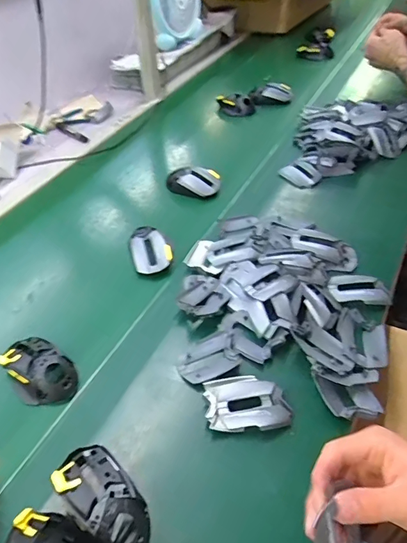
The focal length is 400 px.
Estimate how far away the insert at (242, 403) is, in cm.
47.4
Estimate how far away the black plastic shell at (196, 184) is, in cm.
80.7
